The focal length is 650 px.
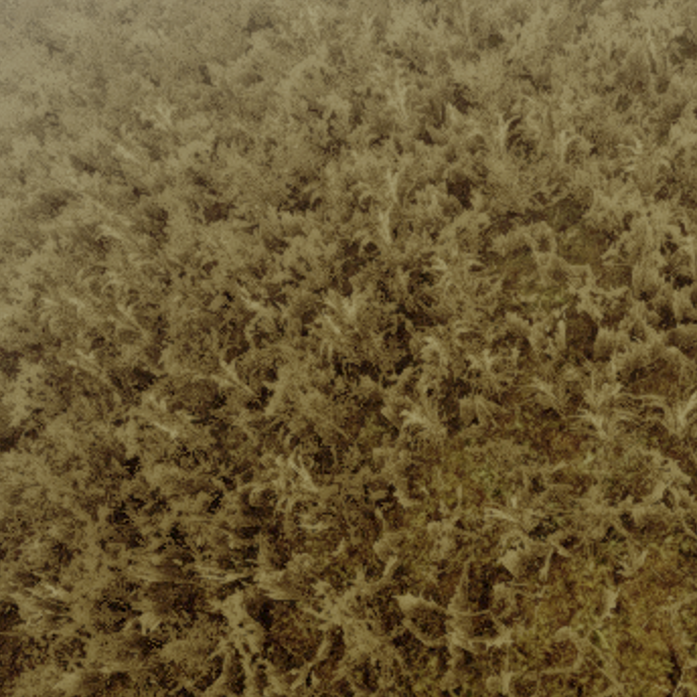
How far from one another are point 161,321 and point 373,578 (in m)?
2.81

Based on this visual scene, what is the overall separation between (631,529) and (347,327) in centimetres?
231

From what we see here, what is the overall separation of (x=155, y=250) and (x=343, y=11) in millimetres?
3298

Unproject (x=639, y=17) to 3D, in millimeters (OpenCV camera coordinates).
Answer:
(2571, -2915, 5066)

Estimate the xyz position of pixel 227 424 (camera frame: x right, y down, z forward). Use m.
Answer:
(-0.92, 0.55, 5.48)

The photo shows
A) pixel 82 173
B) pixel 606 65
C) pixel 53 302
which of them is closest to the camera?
pixel 606 65

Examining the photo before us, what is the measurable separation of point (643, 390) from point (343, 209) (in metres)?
2.81

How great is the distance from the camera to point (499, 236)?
5193mm

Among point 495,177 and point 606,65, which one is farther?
point 606,65

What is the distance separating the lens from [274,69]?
6.79m

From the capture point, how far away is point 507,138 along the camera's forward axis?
16.5 feet

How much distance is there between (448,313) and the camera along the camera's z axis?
483 cm

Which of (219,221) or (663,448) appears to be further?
(219,221)

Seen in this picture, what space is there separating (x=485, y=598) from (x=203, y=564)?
1.90m

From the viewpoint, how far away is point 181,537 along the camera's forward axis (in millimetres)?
5243

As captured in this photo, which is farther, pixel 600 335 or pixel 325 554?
pixel 325 554

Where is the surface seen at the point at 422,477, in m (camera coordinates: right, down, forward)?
(0.54, 0.85, 4.68)

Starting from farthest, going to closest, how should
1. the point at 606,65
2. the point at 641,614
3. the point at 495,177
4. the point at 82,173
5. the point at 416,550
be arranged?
the point at 82,173 → the point at 606,65 → the point at 495,177 → the point at 416,550 → the point at 641,614

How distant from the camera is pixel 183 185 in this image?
6.34 meters

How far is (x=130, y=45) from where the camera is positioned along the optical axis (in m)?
7.84

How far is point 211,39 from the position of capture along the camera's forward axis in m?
7.23

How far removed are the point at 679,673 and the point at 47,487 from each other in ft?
13.6

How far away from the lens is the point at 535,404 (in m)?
4.55
